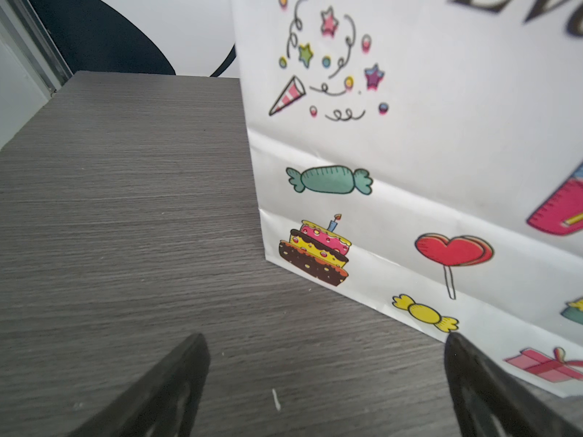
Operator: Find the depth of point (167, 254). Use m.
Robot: 0.200
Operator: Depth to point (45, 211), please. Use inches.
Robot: 8.8
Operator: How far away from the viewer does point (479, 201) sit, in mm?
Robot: 88
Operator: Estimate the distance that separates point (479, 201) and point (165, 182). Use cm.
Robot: 24.8
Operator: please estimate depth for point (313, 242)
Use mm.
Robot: 157
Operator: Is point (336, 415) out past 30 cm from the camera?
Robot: no
